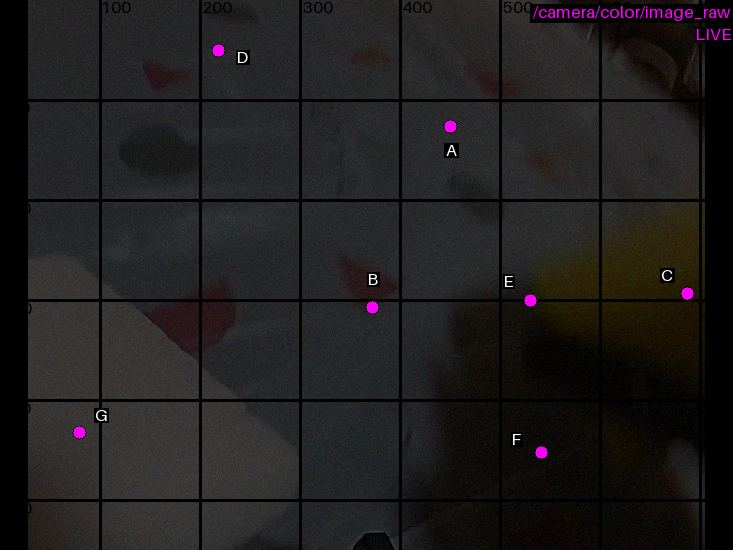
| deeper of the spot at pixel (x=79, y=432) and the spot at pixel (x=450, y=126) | The spot at pixel (x=450, y=126). |
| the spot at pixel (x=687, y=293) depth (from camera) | 162 mm. |
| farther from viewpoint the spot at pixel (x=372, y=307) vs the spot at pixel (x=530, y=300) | The spot at pixel (x=530, y=300). |
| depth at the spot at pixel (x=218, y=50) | 265 mm. |
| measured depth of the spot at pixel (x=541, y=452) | 183 mm. |
